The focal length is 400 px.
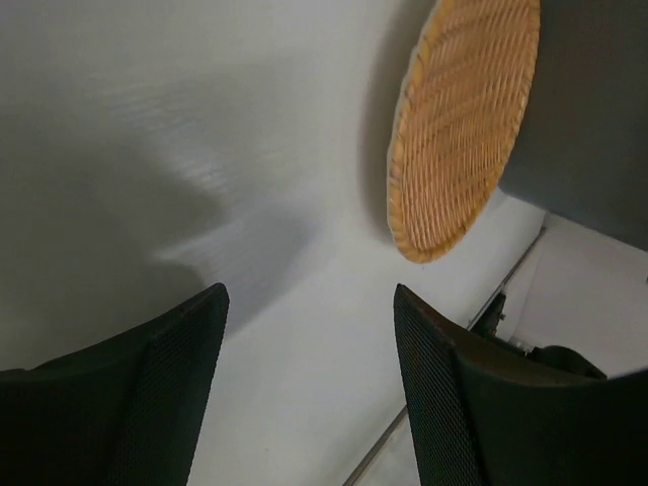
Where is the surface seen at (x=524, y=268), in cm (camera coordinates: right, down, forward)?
(33.5, 3.7, 65.9)

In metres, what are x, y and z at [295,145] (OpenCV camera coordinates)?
(-0.012, -0.041, 0.162)

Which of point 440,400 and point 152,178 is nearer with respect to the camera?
point 440,400

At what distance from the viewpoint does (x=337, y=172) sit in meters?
0.19

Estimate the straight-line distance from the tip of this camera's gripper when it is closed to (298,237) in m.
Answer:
0.04

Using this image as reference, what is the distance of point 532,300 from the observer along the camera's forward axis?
0.80 m

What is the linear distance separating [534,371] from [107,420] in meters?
0.08

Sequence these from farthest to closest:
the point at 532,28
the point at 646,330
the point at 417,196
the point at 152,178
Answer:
the point at 646,330 > the point at 532,28 > the point at 417,196 > the point at 152,178

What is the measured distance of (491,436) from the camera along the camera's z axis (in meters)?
0.06

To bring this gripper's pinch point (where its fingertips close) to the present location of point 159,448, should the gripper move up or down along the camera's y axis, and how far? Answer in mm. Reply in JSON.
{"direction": "down", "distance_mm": 30}

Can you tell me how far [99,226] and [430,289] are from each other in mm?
291

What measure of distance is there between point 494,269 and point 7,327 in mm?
516

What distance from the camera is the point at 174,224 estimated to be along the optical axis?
132 mm

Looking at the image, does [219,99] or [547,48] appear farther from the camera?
[547,48]

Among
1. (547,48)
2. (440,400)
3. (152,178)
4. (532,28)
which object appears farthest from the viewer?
(547,48)

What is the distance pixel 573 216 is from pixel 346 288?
0.21m

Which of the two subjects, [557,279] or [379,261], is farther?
[557,279]

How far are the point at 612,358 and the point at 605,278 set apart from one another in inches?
7.17

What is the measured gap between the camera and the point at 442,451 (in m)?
0.09

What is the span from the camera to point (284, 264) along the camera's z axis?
0.18 metres

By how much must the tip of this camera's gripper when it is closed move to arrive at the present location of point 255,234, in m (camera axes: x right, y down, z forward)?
(-0.022, -0.022, 0.013)

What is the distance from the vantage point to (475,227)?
1.259ft

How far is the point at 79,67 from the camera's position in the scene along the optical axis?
0.316ft

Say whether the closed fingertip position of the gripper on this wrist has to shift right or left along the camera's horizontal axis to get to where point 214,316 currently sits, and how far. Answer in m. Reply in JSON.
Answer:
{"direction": "left", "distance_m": 0.030}

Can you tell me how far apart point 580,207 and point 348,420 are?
0.815ft

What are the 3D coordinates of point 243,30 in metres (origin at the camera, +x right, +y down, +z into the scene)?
(-0.026, -0.069, 0.126)

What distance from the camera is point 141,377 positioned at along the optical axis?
0.268 feet
